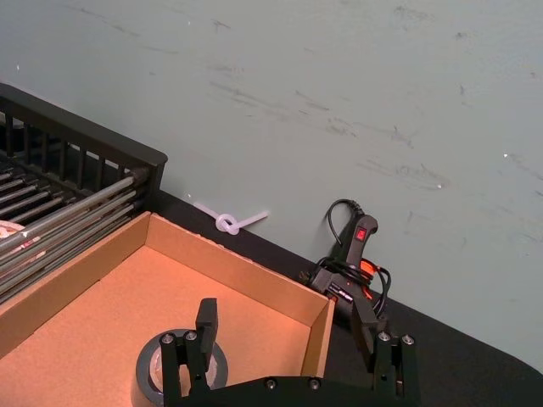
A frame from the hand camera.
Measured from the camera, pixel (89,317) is 254 millimetres away.
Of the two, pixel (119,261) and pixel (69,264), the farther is pixel (119,261).
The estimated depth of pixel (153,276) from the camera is 312 millimetres.
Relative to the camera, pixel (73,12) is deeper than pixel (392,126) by 68 millimetres.
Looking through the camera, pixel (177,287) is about 310 millimetres away.
